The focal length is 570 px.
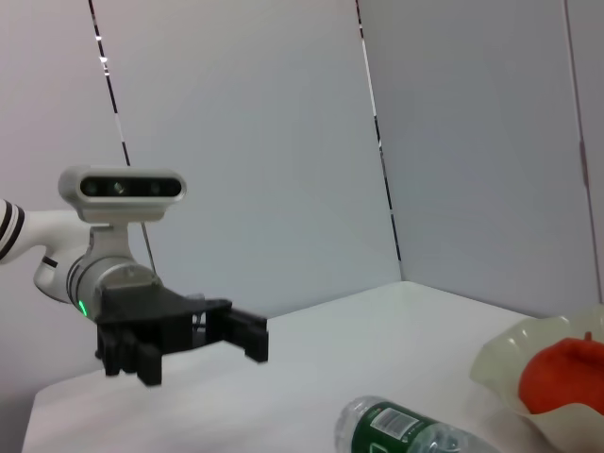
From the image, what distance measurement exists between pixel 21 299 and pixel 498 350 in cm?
64.0

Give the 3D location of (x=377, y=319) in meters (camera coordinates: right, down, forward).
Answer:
(0.100, 0.131, 0.815)

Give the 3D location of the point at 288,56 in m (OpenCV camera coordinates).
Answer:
(-0.031, -0.270, 0.902)

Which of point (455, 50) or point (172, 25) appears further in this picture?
point (172, 25)

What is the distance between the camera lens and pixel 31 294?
0.810 meters

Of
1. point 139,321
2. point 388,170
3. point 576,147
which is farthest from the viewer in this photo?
point 388,170

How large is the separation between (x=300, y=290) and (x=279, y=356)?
213 millimetres

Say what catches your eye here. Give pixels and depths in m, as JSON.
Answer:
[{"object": "orange", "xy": [562, 377], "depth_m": 0.432}, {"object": "bottle", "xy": [406, 429], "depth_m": 0.388}]

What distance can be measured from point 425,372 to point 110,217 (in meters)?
0.366

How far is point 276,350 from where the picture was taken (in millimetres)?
767

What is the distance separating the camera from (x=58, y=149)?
32.04 inches

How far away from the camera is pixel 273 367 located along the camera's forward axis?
70.8cm

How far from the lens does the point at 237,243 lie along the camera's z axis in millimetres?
907

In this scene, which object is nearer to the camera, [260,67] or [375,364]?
[375,364]

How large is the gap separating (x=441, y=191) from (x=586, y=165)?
10.21 inches

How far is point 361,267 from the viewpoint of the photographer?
975 millimetres

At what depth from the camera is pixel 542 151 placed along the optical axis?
64.5 centimetres

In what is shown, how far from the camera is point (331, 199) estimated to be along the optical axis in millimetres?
946
